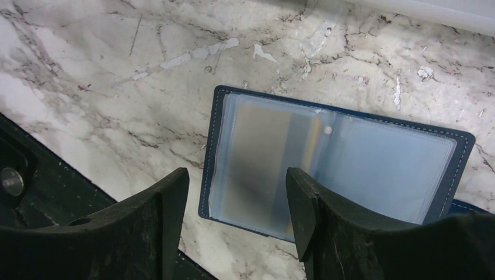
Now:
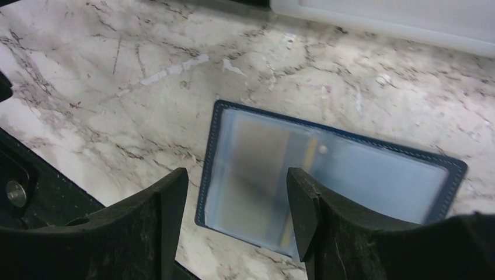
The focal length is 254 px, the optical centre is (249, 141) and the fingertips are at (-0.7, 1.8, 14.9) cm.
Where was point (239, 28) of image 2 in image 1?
[274, 12]
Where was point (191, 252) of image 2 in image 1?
[204, 247]
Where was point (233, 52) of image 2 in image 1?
[265, 38]
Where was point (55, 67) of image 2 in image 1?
[63, 46]
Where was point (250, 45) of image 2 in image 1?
[285, 31]
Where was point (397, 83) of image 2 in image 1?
[439, 77]
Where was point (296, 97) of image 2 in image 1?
[331, 87]
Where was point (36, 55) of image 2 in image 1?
[42, 31]
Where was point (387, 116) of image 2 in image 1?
[426, 110]
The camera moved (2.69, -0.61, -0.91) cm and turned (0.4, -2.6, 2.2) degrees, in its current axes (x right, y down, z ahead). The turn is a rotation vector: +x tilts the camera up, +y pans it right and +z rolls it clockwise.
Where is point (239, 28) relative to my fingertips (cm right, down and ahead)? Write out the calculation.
Same point in image 1: (274, 12)
Lens distortion: small
Corrected for the turn = (274, 12) rotated by (-0.4, 2.6, -2.2) degrees = (281, 12)
Shift in x = 281 - 239 = 42 px
Pixels from centre = 281 - 249 = 32 px
Depth = (focal length * move right - pixels from centre * move ahead) / shift = (254 * 2.69 - 32 * (-0.91)) / 42 = (683.26 - (-29.12)) / 42 = 712.38 / 42 = 17.0 cm
Right of the camera = (x - centre x) * depth / focal length = (239 - 249) * 17.0 / 254 = -0.7 cm
Down from the camera = (y - centre y) * depth / focal length = (28 - 141) * 17.0 / 254 = -7.6 cm
Offset = (right, down, depth) - fingertips = (-0.7, -7.6, 17.0) - (-0.7, 1.8, 14.9) = (0.0, -9.4, 2.1) cm
Between the fingers? no
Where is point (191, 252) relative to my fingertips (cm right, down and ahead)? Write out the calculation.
Same point in image 1: (204, 247)
Lens distortion: small
Corrected for the turn = (204, 247) rotated by (-0.4, 2.6, -2.2) degrees = (220, 250)
Shift in x = 220 - 191 = 29 px
Pixels from centre = 220 - 249 = -29 px
Depth = (focal length * move right - pixels from centre * move ahead) / shift = (254 * 2.69 - (-29) * (-0.91)) / 29 = (683.26 - 26.39) / 29 = 656.87 / 29 = 22.7 cm
Right of the camera = (x - centre x) * depth / focal length = (191 - 249) * 22.7 / 254 = -5.2 cm
Down from the camera = (y - centre y) * depth / focal length = (252 - 141) * 22.7 / 254 = 9.9 cm
Offset = (right, down, depth) - fingertips = (-5.2, 9.9, 22.7) - (-0.7, 1.8, 14.9) = (-4.5, 8.1, 7.8) cm
Between the fingers? no
